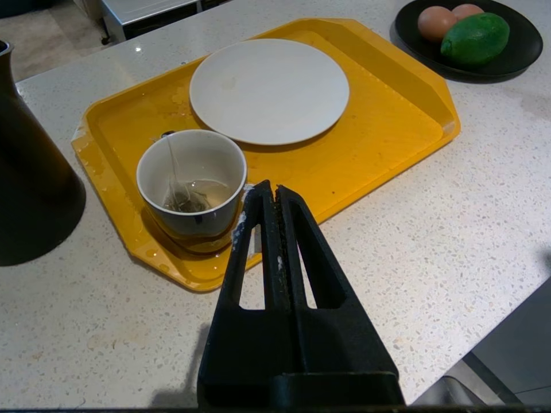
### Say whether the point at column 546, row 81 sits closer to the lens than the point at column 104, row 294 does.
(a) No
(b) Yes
a

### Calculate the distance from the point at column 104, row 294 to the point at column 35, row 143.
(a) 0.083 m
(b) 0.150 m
b

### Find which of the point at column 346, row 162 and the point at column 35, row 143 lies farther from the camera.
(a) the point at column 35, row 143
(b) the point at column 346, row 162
b

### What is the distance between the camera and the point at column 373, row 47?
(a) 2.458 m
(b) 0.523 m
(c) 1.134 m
b

